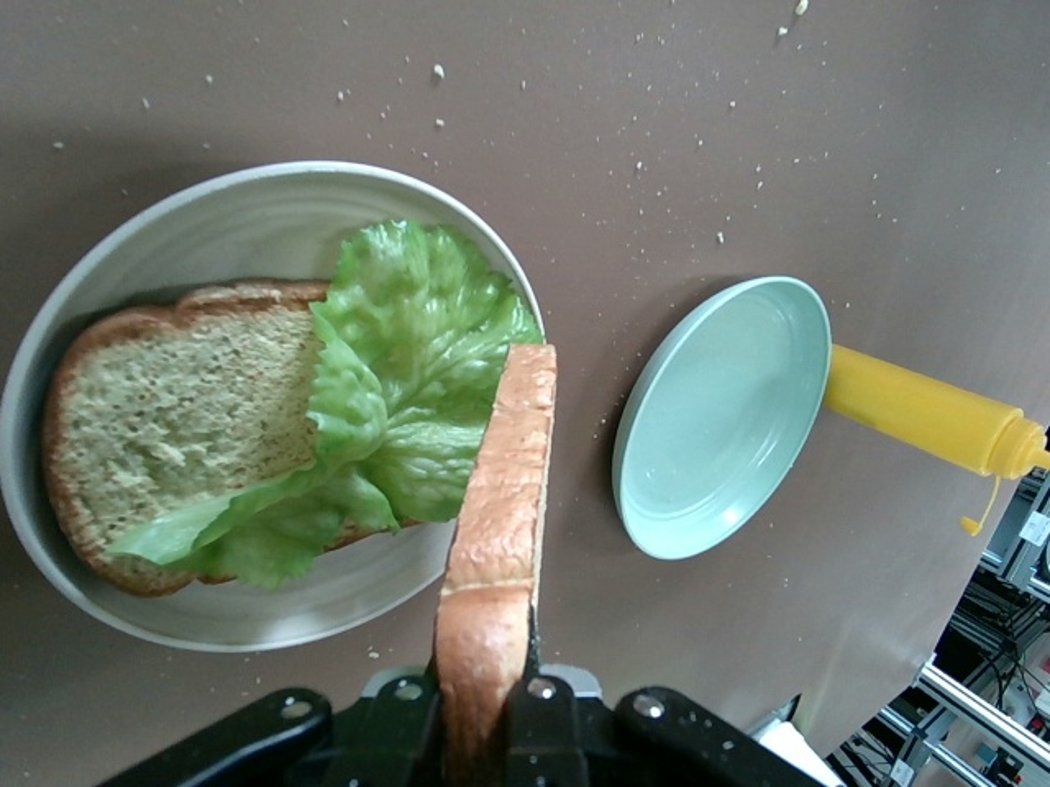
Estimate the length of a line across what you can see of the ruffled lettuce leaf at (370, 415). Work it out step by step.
Real size ~ 15.4 cm
Edges: (244, 579), (488, 265)
Apparent size = sqrt((488 - 244)**2 + (579 - 265)**2) = 398 px
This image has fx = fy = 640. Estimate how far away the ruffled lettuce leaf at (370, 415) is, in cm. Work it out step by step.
Depth = focal length * real size / apparent size = 640 * 15.4 / 398 = 24.8 cm
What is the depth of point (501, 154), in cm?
26.9
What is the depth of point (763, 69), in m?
0.34
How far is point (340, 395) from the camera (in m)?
0.22
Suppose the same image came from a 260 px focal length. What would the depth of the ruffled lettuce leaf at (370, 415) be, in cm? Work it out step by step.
Depth = focal length * real size / apparent size = 260 * 15.4 / 398 = 10.1 cm
